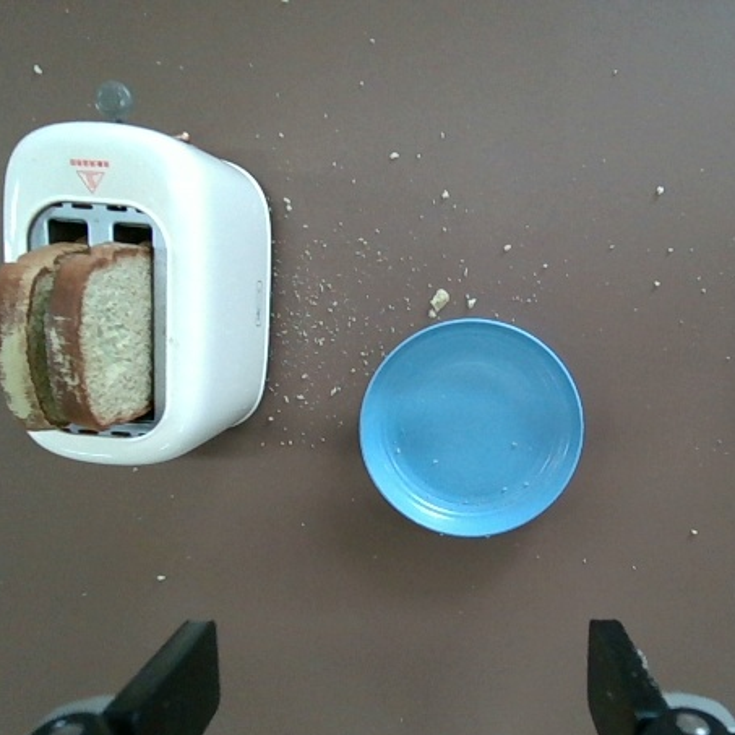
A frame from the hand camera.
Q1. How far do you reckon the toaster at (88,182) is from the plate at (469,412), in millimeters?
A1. 340 mm

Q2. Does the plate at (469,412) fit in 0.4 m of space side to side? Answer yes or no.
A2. Yes

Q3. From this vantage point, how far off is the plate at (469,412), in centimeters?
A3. 57.3 cm

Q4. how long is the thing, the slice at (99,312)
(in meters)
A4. 0.105 m

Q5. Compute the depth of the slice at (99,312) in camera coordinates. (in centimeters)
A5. 35.0 cm

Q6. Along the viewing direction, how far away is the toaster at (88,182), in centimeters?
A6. 38.5 cm

